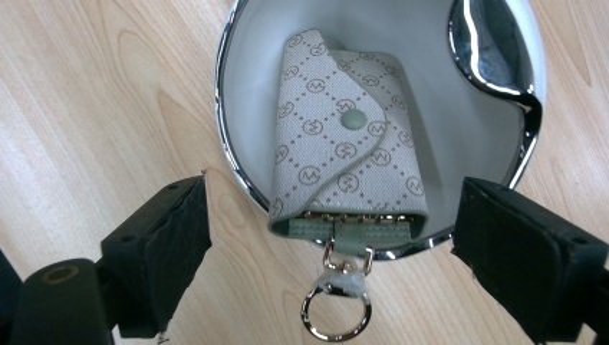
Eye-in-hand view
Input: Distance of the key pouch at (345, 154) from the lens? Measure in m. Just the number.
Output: 0.125
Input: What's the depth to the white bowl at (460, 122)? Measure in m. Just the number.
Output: 0.139
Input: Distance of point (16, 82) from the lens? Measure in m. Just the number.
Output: 0.186
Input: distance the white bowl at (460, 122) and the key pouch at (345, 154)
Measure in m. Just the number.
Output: 0.057
